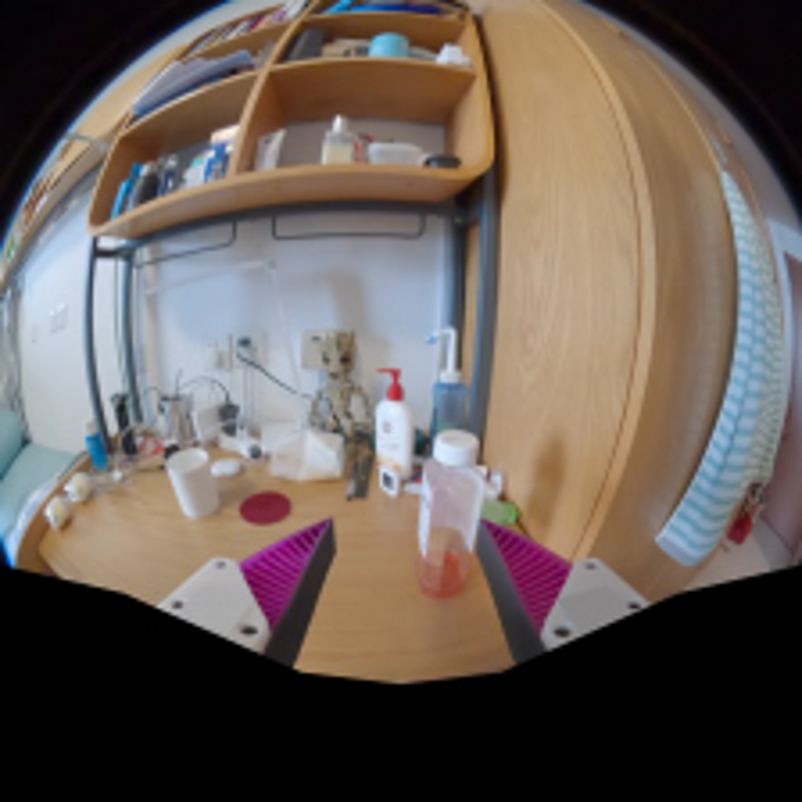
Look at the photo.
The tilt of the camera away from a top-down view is 71 degrees.
